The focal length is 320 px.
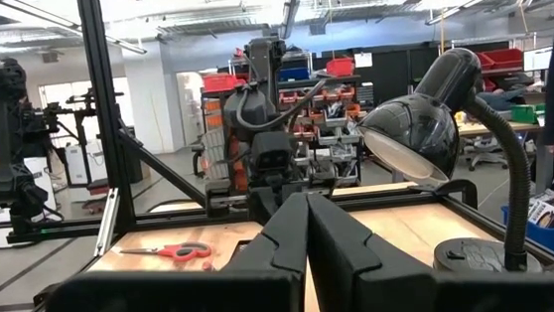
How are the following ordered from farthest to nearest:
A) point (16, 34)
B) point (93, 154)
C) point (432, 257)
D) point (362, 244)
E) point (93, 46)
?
1. point (16, 34)
2. point (93, 154)
3. point (93, 46)
4. point (432, 257)
5. point (362, 244)

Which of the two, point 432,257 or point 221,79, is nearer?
point 432,257

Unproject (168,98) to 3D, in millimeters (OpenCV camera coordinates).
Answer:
(-1658, -873, 4856)

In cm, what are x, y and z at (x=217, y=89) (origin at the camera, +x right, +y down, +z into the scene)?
(-49.5, -55.4, 267.6)

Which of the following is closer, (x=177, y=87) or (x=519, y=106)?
(x=519, y=106)

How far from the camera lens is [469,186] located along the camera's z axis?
74.4 cm

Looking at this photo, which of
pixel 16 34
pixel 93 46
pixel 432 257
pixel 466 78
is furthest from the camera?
pixel 16 34

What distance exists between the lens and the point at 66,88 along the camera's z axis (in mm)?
4442

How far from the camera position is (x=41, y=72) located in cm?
440.0

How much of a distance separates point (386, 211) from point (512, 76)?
12.426 ft

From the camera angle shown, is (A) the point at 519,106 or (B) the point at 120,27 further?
(B) the point at 120,27

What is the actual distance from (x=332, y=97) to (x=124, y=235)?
1.77 m

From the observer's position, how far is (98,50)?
668mm

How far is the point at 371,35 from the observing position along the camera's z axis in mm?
4673

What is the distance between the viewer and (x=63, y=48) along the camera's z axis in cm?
439.5

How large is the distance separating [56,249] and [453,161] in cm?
313.8

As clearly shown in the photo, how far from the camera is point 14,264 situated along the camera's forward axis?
2435 millimetres

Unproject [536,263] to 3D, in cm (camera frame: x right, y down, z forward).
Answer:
(34.0, 14.1, 42.5)

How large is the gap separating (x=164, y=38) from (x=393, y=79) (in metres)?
3.40

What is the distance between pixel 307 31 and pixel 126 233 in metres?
4.54

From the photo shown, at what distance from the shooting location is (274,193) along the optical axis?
42.7 centimetres

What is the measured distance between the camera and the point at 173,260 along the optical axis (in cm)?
58.8

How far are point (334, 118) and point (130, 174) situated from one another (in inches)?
66.78
